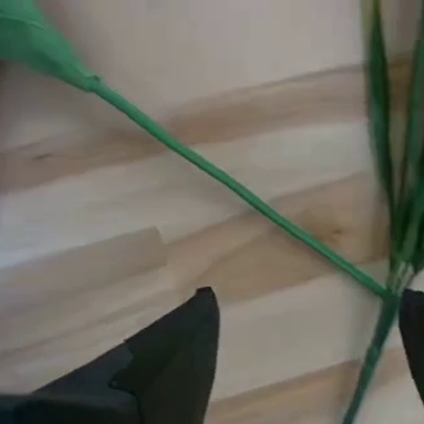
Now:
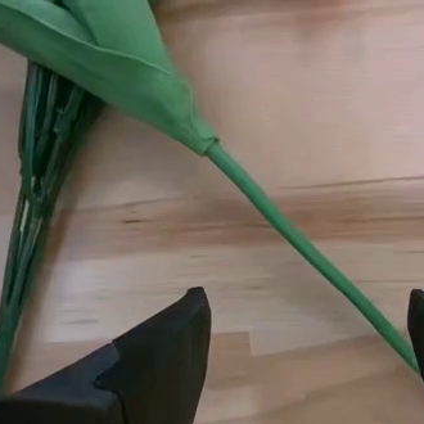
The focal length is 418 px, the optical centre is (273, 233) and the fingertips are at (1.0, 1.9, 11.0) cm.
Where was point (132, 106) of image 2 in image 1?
[19, 57]
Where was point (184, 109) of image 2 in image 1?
[64, 55]
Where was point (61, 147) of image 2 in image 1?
out of view
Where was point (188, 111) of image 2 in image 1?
[68, 56]
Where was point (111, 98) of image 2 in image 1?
out of view
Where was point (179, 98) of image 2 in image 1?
[57, 46]
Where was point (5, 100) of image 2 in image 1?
out of view
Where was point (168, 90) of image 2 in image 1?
[46, 40]
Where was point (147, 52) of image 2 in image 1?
[19, 10]
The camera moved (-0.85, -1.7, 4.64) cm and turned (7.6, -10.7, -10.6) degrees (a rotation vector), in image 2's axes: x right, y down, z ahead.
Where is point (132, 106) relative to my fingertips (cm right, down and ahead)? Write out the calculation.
Match in image 1: (19, 57)
Lens distortion: small, but the parallax is too slight for a reliable depth
Depth ≈ 10.7 cm
Right of the camera = (x - centre x) * depth / focal length = (132 - 273) * 10.7 / 418 = -3.6 cm
Down from the camera = (y - centre y) * depth / focal length = (106 - 233) * 10.7 / 418 = -3.3 cm
Offset = (right, down, depth) - fingertips = (-3.6, -3.3, 10.7) - (1.0, 1.9, 11.0) = (-4.6, -5.2, -0.3) cm
Between the fingers? no
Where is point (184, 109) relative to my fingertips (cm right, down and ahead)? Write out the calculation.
Match in image 1: (64, 55)
Lens distortion: small
Corrected for the turn = (64, 55) rotated by (-7.6, 10.7, 10.6) degrees = (188, 102)
Shift in y = 102 - 109 = -7 px, too small to triangulate
Depth ≈ 10.6 cm
Right of the camera = (x - centre x) * depth / focal length = (184 - 273) * 10.6 / 418 = -2.3 cm
Down from the camera = (y - centre y) * depth / focal length = (109 - 233) * 10.6 / 418 = -3.1 cm
Offset = (right, down, depth) - fingertips = (-2.3, -3.1, 10.6) - (1.0, 1.9, 11.0) = (-3.3, -5.0, -0.4) cm
Between the fingers? no
